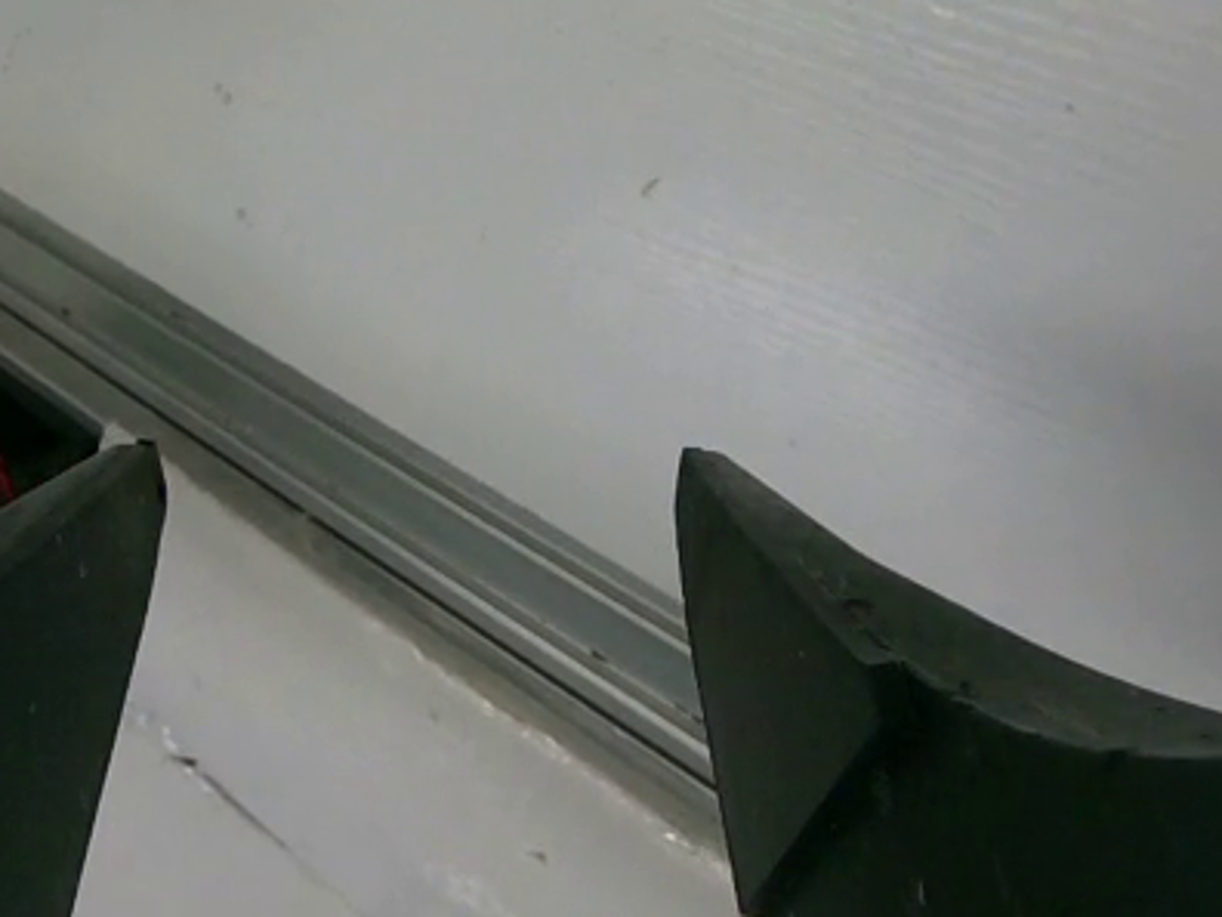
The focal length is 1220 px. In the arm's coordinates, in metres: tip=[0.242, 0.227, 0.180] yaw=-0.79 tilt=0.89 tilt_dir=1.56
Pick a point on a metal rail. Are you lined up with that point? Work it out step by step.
Metal rail: pixel (550, 615)
Going straight down, the gripper lands at: (916, 252)
Error right in the picture ≈ -0.104 m
Error up in the picture ≈ -0.132 m
Picture right, in the arm's axes = (cos(yaw), sin(yaw)) = (cos(-0.79), sin(-0.79)) = (0.704, -0.710)
Picture up, in the arm's axes = (-sin(yaw), cos(yaw)) = (0.710, 0.704)
Move = error right · picture right + error up · picture up = -0.104 · (0.704, -0.710) + (-0.132) · (0.710, 0.704) = (-0.167, -0.019) m
New position = tip + move = (0.242, 0.227) + (-0.167, -0.019) = (0.075, 0.208) m
Length of the move = √((-0.167)² + (-0.019)²) = 0.168 m
Lined up (within 0.02 m)? 0.168 ≥ 0.02, so no
